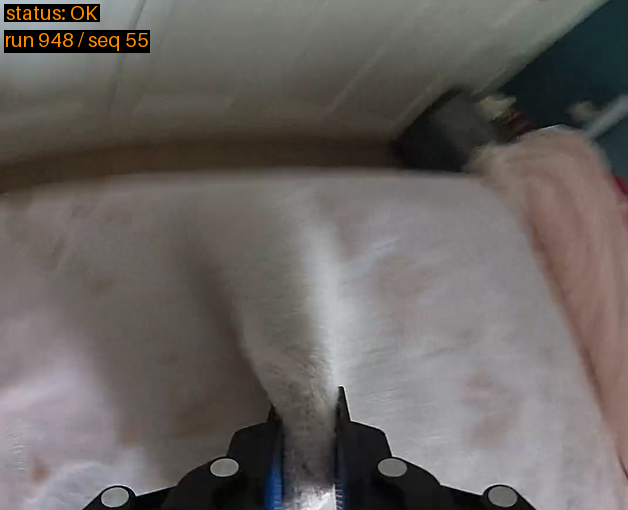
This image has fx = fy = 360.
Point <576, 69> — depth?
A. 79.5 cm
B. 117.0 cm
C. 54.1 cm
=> B
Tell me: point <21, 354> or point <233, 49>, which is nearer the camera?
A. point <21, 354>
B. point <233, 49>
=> A
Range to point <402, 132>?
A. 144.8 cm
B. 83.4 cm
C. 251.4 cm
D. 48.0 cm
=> A
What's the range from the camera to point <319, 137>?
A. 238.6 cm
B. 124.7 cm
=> B
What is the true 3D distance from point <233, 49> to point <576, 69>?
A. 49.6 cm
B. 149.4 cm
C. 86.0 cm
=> B
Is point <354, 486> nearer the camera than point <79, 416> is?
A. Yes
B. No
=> A
